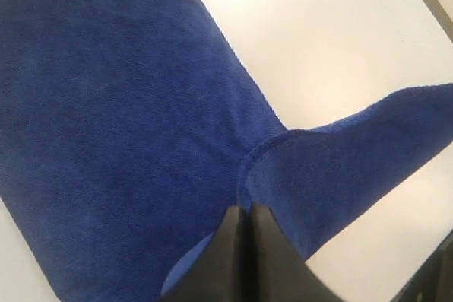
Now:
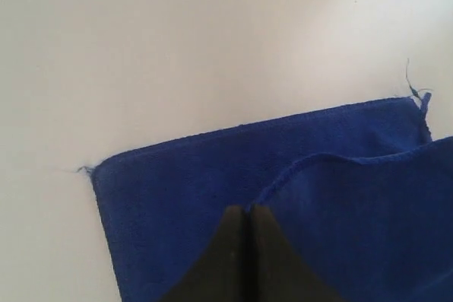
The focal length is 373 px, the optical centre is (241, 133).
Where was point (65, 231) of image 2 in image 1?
out of view
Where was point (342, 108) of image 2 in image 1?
out of view
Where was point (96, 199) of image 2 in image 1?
out of view
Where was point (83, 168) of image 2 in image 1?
out of view
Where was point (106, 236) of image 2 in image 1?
out of view
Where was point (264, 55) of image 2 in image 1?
out of view
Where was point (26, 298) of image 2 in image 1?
out of view
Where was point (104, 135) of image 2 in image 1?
out of view
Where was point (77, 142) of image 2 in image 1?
out of view
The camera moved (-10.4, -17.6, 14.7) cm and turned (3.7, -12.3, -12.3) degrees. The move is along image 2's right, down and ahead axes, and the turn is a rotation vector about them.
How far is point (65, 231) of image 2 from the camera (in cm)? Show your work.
In image 1: out of view, so can't triangulate
Depth by eye ≈ 24.7 cm
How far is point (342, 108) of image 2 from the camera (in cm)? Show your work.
In image 1: out of view, so can't triangulate
Depth by eye ≈ 33.5 cm
